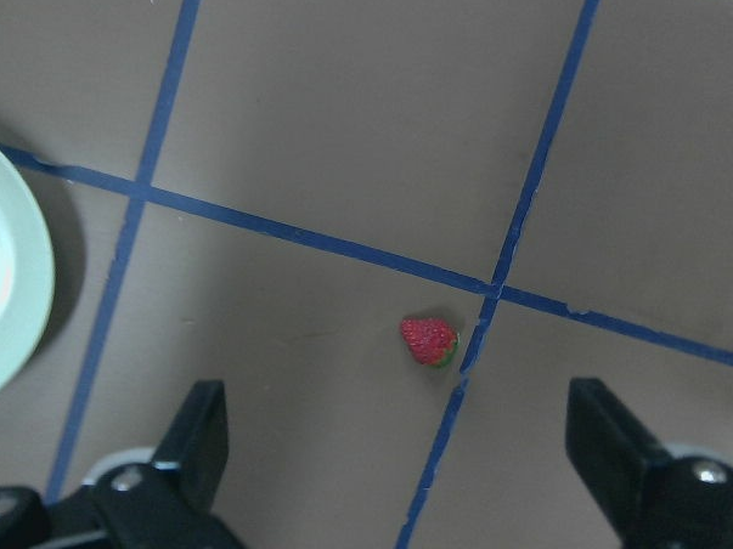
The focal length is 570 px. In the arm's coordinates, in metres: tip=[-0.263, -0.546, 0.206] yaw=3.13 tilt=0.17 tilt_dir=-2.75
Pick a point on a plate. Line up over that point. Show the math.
Plate: pixel (5, 264)
Where the gripper would land: (329, 269)
Error right in the picture ≈ -0.194 m
Error up in the picture ≈ 0.011 m
Picture right, in the arm's axes = (cos(yaw), sin(yaw)) = (cos(3.13), sin(3.13)) = (-1.000, 0.012)
Picture up, in the arm's axes = (-sin(yaw), cos(yaw)) = (-0.012, -1.000)
Move = error right × picture right + error up × picture up = -0.194 × (-1.000, 0.012) + 0.011 × (-0.012, -1.000) = (0.194, -0.013) m
Target = tip + move = (-0.263, -0.546) + (0.194, -0.013) = (-0.069, -0.559) m
Distance to move = √(0.194² + (-0.013)²) = 0.194 m
Lined up to begin with (within 0.02 m)? 0.194 ≥ 0.02, so no
